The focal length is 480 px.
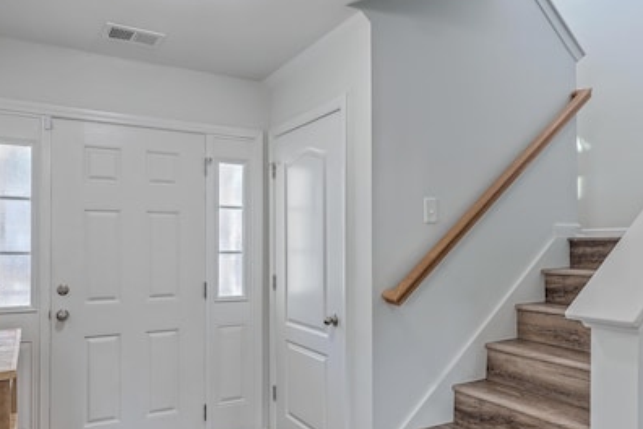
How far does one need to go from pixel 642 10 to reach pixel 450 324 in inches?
102

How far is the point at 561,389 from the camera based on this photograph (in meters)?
2.23

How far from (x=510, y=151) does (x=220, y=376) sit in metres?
2.20

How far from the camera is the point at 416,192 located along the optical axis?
246 centimetres

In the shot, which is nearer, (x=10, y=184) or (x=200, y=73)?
(x=10, y=184)

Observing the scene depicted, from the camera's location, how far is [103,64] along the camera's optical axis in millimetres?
2706

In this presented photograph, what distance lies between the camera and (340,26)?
255 centimetres

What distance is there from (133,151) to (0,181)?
727 mm

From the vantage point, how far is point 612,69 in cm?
368

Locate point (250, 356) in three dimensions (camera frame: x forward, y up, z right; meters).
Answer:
(3.09, -0.95, -0.48)

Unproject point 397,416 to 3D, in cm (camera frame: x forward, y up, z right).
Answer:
(231, -98, 36)

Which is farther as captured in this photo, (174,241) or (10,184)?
(174,241)

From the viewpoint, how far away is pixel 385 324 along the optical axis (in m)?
2.30

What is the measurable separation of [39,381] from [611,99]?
4116 mm

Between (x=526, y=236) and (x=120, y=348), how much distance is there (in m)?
2.45

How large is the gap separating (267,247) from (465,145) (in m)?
1.36

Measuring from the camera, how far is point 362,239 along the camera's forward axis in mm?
2359

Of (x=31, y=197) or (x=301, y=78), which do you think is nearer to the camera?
(x=31, y=197)

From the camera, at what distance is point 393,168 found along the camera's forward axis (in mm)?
2391

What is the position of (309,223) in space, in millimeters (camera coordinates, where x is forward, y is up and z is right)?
(2775, -57, -82)

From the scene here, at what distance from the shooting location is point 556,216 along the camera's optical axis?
10.0 ft
